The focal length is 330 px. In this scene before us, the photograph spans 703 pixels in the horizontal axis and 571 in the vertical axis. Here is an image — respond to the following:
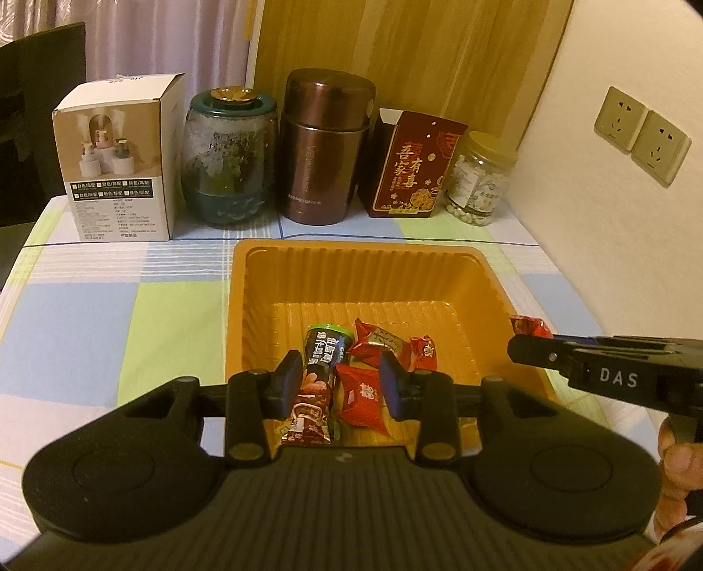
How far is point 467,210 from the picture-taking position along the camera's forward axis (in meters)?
0.510

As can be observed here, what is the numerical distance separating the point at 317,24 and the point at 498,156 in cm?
32.6

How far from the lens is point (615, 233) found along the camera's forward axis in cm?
37.8

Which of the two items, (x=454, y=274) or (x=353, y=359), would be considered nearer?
(x=353, y=359)

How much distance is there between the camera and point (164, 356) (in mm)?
263

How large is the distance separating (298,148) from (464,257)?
232 millimetres

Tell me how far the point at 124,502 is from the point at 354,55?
48.2cm

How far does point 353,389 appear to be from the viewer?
0.254 m

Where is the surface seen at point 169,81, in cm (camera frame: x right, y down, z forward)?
(-18.6, -21.1, 27.0)

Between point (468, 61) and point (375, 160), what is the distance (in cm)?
23.5

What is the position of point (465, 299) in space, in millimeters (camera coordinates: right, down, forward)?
(140, 25, 358)

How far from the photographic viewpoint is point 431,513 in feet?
0.141

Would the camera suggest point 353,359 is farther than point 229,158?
No

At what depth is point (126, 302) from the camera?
28.8 cm

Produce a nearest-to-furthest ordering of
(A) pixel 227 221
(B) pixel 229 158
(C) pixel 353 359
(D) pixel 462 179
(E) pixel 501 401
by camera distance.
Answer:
(E) pixel 501 401 → (C) pixel 353 359 → (B) pixel 229 158 → (A) pixel 227 221 → (D) pixel 462 179

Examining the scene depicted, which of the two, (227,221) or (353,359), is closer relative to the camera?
(353,359)

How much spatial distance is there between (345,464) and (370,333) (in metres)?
0.237

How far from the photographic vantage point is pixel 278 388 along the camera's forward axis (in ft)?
0.312

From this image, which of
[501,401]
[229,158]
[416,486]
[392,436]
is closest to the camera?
[416,486]

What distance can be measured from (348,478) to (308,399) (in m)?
0.194

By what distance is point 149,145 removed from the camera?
271mm

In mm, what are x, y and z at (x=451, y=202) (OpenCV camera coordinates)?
(182, -127, 525)

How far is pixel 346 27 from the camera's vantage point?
34.1 cm
